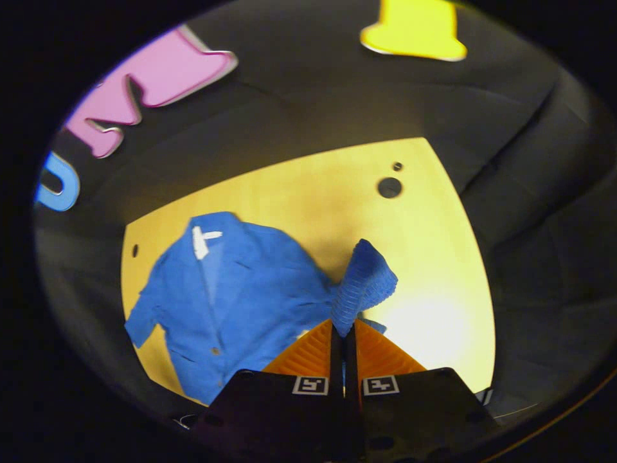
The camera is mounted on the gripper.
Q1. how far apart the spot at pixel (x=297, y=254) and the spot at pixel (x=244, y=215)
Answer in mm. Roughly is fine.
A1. 175 mm

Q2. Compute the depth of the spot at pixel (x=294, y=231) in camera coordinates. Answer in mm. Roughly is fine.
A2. 397 mm

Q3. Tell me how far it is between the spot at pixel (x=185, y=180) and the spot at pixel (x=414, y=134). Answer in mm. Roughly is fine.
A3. 539 mm

